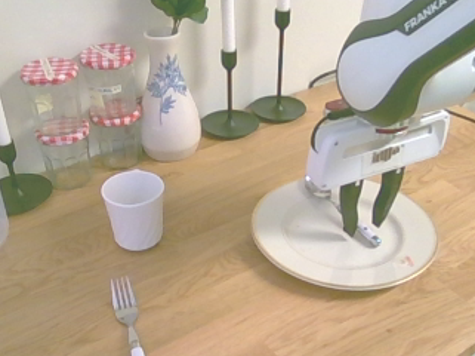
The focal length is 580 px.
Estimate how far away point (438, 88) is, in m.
0.523
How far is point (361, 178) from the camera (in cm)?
72.1
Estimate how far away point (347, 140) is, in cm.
67.4
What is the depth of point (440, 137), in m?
0.744
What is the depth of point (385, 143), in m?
0.709
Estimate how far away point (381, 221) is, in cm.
79.5
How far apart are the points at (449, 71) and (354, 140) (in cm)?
16.9
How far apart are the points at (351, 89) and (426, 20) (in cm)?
9.6
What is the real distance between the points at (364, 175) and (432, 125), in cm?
11.0
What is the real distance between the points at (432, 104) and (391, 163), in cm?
19.6
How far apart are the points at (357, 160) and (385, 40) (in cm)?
21.6
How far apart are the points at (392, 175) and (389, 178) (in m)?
0.005
